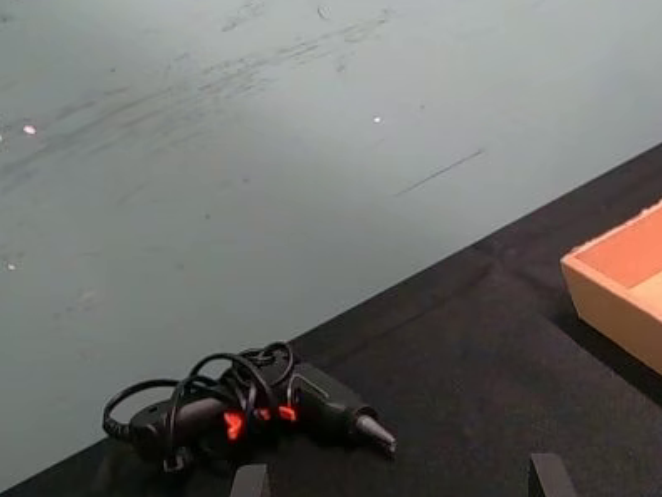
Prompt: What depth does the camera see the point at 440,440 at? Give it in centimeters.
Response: ~32.8 cm

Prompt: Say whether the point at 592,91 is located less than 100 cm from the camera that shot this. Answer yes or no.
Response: yes

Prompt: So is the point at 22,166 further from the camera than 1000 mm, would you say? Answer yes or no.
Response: no

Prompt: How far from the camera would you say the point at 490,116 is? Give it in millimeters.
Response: ~748 mm

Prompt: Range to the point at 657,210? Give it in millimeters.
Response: ~352 mm

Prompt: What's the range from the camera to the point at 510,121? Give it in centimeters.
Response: ~75.6 cm

